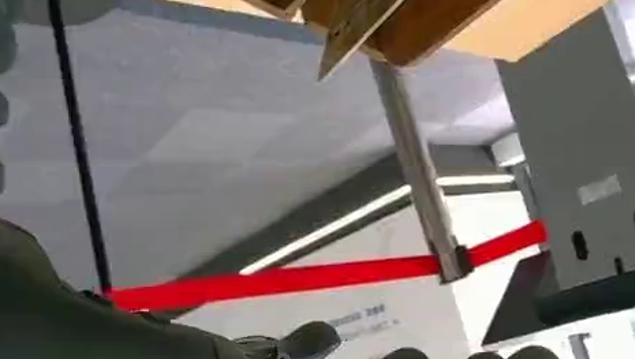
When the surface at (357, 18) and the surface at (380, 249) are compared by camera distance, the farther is the surface at (380, 249).
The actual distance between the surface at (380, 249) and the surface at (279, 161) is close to eighty-five centimetres.
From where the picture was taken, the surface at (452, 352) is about three hundred seven centimetres away.
